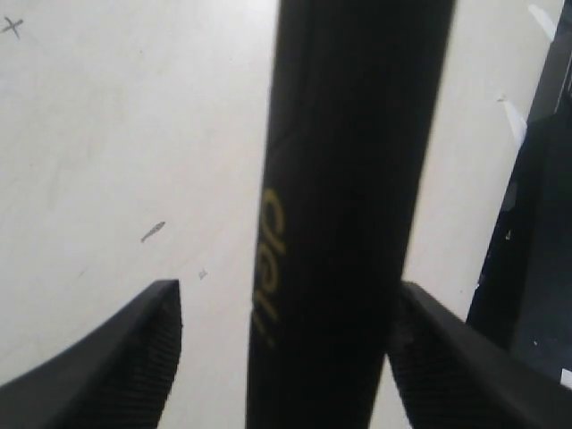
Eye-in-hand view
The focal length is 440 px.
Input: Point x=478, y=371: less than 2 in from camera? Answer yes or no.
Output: No.
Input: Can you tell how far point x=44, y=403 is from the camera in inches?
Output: 2.5
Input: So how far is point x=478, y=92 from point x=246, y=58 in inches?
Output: 8.0
